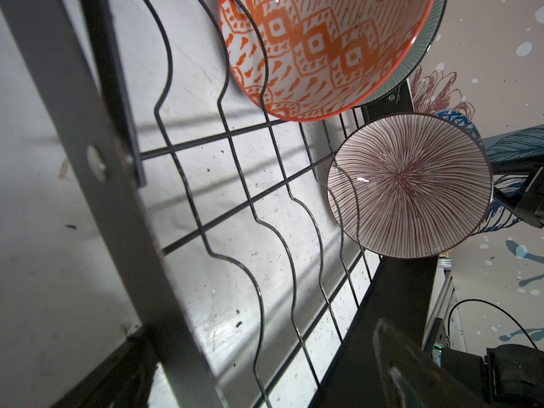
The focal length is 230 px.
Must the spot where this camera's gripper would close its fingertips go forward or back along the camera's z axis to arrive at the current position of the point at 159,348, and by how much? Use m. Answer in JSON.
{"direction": "back", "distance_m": 0.017}

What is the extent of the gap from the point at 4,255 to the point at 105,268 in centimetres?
3.1

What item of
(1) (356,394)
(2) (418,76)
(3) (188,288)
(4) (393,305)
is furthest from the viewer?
(2) (418,76)

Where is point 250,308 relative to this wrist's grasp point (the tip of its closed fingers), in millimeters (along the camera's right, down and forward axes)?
(-11, 14, 53)

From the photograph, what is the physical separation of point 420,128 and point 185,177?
174mm

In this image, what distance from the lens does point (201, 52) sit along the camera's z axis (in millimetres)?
142

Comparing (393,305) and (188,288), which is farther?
(393,305)

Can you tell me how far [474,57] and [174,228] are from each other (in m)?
0.745

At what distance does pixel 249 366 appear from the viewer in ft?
0.472

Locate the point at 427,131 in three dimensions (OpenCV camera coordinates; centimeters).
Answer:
(11.7, -5.2, 17.6)

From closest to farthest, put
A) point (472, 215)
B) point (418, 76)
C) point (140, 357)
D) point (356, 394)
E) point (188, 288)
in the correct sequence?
1. point (140, 357)
2. point (188, 288)
3. point (356, 394)
4. point (472, 215)
5. point (418, 76)

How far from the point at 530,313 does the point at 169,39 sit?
0.830 metres

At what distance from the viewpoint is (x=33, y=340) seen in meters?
0.081

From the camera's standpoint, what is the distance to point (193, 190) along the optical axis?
4.99 inches

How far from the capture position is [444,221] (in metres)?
0.187

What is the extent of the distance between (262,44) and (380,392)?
8.53 inches

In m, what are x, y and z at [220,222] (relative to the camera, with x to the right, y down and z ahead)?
(-0.031, 0.010, 0.138)

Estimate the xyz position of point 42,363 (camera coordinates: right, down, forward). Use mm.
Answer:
(-84, 54, 82)

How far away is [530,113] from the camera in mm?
492

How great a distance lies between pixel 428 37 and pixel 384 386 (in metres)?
0.186

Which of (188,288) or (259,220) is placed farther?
(259,220)

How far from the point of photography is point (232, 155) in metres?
0.149

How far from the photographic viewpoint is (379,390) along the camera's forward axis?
0.465 feet

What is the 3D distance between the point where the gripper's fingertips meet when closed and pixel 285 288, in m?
0.079

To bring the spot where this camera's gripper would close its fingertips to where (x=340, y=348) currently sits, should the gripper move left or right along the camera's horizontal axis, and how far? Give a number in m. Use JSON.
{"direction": "right", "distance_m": 0.055}

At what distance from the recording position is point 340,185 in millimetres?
214

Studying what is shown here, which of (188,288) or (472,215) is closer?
(188,288)
